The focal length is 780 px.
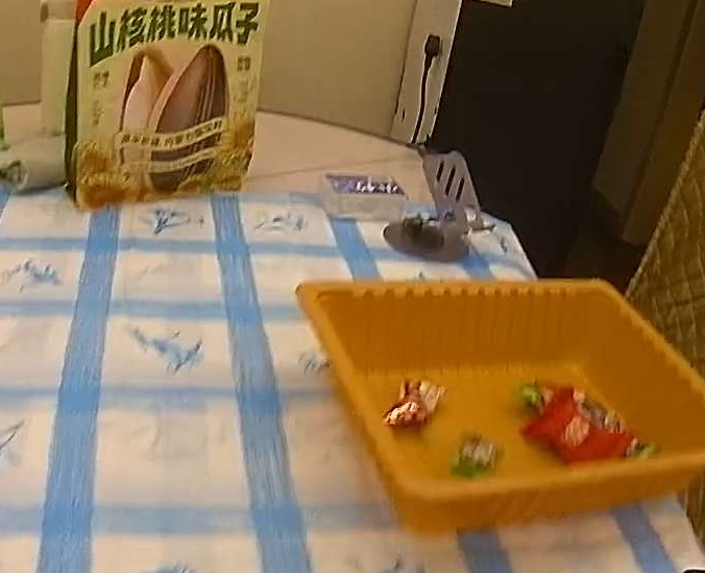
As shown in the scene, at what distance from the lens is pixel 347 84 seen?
148.2 centimetres

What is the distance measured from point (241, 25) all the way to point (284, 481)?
0.473 m

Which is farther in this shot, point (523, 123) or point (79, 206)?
point (523, 123)

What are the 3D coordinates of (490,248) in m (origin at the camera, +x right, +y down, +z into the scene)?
(0.145, -0.042, 0.815)

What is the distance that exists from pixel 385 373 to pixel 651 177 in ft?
8.907

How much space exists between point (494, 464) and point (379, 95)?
3.630ft

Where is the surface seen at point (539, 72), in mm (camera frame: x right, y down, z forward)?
(296, -349, 1191)

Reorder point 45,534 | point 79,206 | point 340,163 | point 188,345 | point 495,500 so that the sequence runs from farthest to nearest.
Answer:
point 340,163
point 79,206
point 188,345
point 495,500
point 45,534

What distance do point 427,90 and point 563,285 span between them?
0.724 metres

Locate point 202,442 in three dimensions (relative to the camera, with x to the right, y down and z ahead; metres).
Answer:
(-0.096, 0.098, 0.485)

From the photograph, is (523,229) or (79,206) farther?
(523,229)

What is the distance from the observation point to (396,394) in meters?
0.566

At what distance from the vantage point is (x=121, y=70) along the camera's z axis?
691 mm

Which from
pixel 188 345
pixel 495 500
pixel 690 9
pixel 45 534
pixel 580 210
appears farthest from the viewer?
pixel 690 9

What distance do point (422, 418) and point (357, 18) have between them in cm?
107.7

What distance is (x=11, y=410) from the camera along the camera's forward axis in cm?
47.8

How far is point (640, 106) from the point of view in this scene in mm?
2957

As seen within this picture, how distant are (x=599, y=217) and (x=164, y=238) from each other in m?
2.737

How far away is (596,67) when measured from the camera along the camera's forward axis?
119.8 cm

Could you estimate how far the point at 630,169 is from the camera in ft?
9.953

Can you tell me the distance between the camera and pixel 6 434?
45.7cm

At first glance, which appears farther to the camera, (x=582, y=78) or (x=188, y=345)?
(x=582, y=78)

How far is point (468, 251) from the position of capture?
0.807 metres
